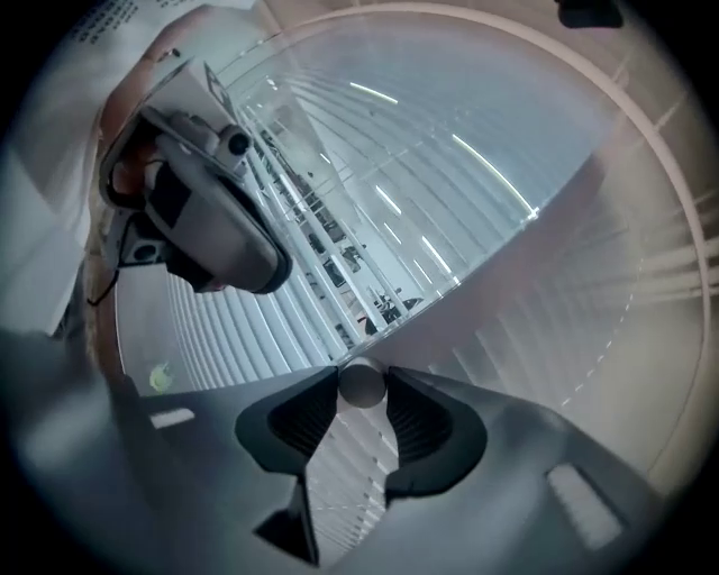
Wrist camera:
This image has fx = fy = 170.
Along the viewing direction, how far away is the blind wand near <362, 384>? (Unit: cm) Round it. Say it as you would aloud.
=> ten centimetres
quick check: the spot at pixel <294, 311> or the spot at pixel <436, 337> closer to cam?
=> the spot at pixel <436, 337>
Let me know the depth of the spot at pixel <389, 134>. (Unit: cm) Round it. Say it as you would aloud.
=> eighteen centimetres
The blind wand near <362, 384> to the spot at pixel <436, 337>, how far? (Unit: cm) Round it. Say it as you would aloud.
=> six centimetres
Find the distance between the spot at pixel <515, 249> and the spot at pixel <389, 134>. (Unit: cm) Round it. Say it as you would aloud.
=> twenty centimetres
